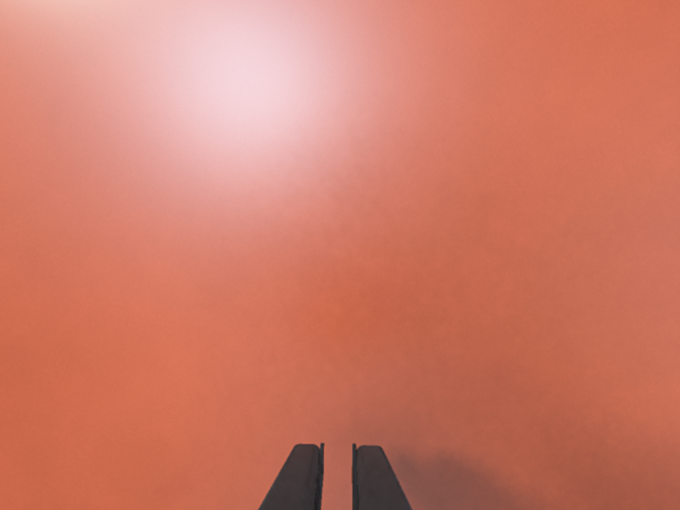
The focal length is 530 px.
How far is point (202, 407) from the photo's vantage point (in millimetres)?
156

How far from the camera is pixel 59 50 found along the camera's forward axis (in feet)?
0.465

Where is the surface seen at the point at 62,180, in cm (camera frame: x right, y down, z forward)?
(-7.6, -2.0, 14.7)

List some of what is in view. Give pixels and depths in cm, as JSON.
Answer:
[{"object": "tray", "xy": [340, 250], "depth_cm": 14.9}]

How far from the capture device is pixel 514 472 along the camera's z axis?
159mm

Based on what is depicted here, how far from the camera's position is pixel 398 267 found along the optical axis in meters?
0.150

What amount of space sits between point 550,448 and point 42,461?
151 millimetres

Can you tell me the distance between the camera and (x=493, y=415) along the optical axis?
156mm

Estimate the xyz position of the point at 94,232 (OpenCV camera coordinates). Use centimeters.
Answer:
(-6.9, -0.6, 14.9)

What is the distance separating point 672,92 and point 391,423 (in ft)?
0.395

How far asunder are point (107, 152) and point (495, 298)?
116 millimetres

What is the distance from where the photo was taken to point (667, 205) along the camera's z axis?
0.147 metres

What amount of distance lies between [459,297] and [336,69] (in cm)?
7.1

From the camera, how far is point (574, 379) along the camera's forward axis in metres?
0.155

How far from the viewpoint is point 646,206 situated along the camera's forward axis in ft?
0.484

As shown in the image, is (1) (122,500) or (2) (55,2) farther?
(1) (122,500)
